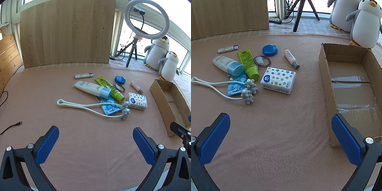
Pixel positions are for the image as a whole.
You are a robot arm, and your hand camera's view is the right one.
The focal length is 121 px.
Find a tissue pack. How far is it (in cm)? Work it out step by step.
Position in the image: (278, 80)
Edges: (262, 75), (293, 83)
Span in the image = √((293 − 262)² + (83 − 75)²) = 32 px
Actual span ≈ 7.7 cm
Distance = focal length × actual span ÷ span in the image = 121 × 7.7 ÷ 32 = 29.1 cm
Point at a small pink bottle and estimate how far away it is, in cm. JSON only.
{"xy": [291, 58], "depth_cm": 34.4}
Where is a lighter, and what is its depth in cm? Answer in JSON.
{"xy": [228, 48], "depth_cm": 40.8}
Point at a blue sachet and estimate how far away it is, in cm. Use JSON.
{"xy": [235, 85], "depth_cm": 30.5}
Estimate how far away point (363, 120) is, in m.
0.225
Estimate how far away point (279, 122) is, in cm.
24.9
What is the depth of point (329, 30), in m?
0.490
